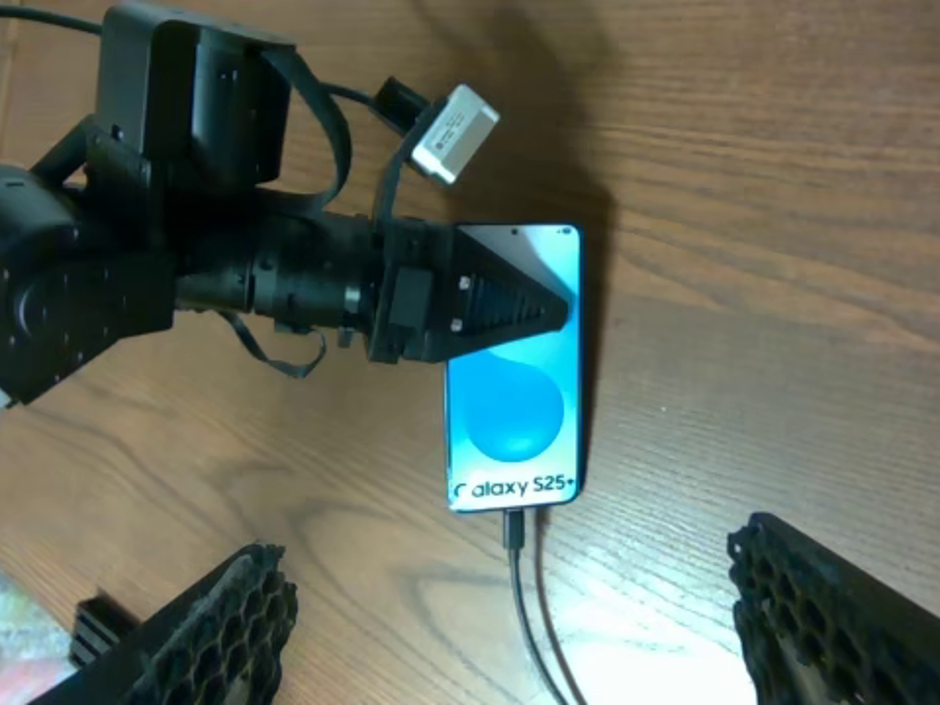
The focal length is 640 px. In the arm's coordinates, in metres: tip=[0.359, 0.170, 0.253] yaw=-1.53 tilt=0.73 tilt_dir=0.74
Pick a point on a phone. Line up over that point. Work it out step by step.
Phone: pixel (514, 382)
Spot straight below the gripper: (747, 466)
Error right in the image ≈ -0.114 m
Error up in the image ≈ 0.044 m
Image right, in the arm's axes = (cos(yaw), sin(yaw)) = (cos(-1.53), sin(-1.53)) = (0.041, -0.999)
Image up, in the arm's axes = (-sin(yaw), cos(yaw)) = (0.999, 0.041)
Move = error right × image right + error up × image up = -0.114 × (0.041, -0.999) + 0.044 × (0.999, 0.041) = (0.039, 0.116) m
Goal = tip + move = (0.359, 0.170) + (0.039, 0.116) = (0.398, 0.286) m
Length of the move = √(0.039² + 0.116²) = 0.122 m
Already lined up (within 0.02 m)? 0.122 ≥ 0.02, so no
